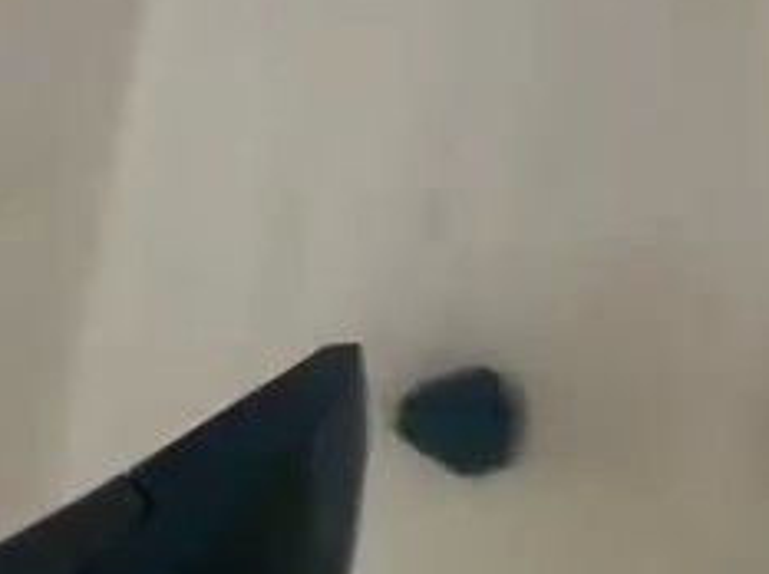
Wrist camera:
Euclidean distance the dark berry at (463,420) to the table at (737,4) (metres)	0.112
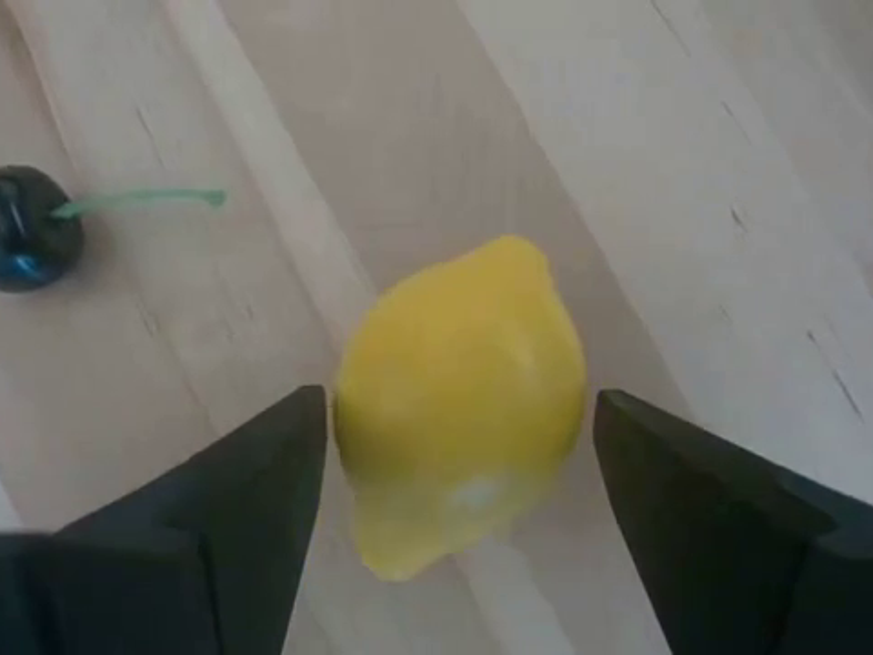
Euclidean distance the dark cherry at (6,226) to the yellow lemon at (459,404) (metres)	0.096
